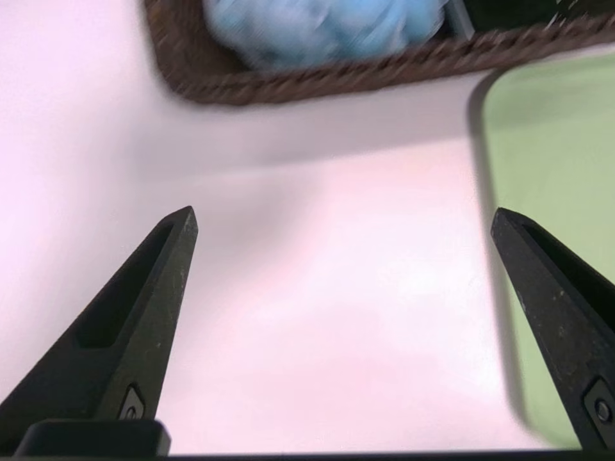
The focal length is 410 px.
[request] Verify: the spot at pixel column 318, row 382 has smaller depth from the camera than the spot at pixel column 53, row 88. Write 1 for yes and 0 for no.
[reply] 1
